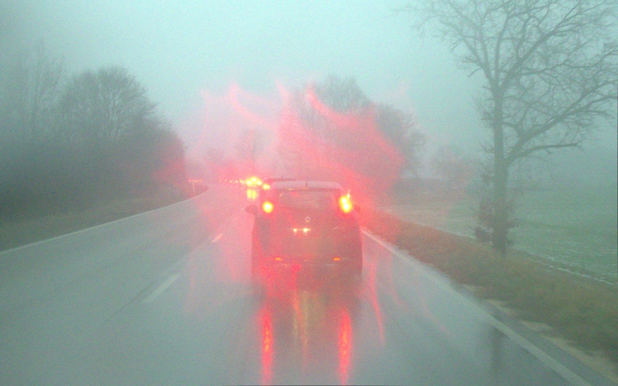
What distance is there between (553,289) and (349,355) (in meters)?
3.36

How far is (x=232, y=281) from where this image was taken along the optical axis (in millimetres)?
15421

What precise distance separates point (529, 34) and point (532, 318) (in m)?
19.0

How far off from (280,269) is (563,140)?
18360mm

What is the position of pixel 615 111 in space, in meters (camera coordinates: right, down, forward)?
(9.15, -2.30, 32.65)

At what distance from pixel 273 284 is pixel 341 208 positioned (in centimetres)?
142

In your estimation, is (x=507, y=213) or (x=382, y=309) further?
(x=507, y=213)

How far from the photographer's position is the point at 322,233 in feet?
50.9

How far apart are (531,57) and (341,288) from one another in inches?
714

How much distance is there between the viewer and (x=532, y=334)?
1121cm

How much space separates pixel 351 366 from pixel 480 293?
217 centimetres

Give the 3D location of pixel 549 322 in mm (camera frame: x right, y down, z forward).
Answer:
(2550, 1396, 11586)

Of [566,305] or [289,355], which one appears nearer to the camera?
[566,305]

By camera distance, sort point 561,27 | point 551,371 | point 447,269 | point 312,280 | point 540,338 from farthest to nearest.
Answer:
point 561,27 > point 447,269 > point 312,280 > point 540,338 > point 551,371

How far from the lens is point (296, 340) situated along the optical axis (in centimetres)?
1536

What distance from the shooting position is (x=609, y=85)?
32118 mm

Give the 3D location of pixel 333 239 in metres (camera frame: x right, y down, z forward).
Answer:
(0.37, 0.70, 15.51)

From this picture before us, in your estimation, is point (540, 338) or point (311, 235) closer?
point (540, 338)

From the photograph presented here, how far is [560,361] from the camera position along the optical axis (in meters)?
9.25

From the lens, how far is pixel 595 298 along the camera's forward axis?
12669 mm

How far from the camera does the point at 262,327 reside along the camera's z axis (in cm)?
1552

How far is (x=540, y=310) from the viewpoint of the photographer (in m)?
11.8

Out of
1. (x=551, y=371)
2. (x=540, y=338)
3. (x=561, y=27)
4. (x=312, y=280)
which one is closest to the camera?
(x=551, y=371)
